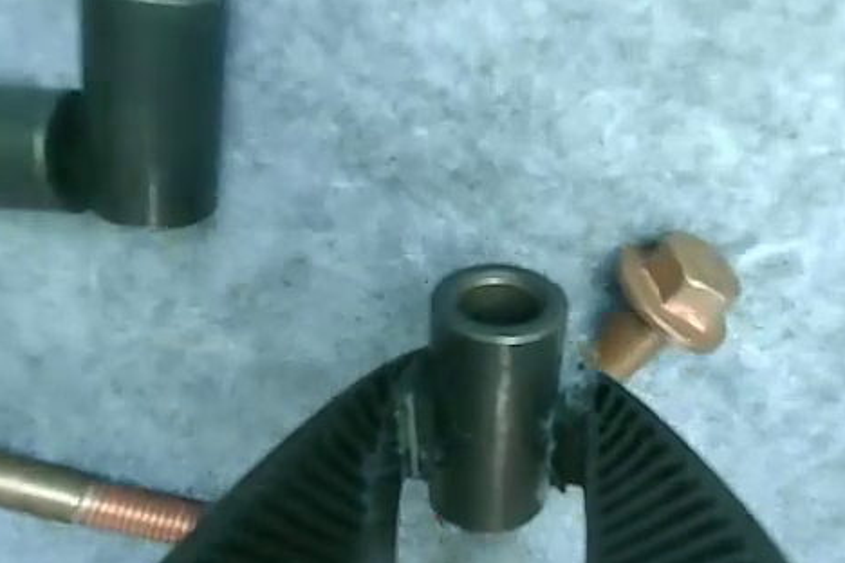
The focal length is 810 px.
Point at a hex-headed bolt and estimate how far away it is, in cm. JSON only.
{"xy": [681, 287], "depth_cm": 11.7}
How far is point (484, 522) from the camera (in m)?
0.11
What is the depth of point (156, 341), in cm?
14.4
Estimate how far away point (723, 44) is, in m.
0.11
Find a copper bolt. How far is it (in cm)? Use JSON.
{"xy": [51, 491], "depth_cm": 15.2}
